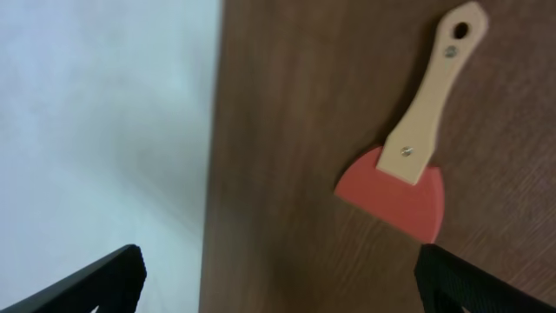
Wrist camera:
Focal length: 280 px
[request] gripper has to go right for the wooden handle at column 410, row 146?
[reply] yes
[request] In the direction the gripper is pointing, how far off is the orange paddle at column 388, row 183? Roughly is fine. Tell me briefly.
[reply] Approx. 143 mm.
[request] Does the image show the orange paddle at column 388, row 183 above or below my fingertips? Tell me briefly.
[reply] The orange paddle at column 388, row 183 appears above the fingertips in the image.
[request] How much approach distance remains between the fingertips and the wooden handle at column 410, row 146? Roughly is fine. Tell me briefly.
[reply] It's 134 mm.
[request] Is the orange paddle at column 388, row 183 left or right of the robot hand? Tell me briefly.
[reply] From what I can see, right.
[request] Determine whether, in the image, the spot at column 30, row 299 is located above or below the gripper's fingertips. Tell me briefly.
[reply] The spot at column 30, row 299 appears below the gripper's fingertips in the image.
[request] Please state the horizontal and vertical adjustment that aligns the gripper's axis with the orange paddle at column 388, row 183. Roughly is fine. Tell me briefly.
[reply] The gripper should go 98 mm right and 53 mm down.
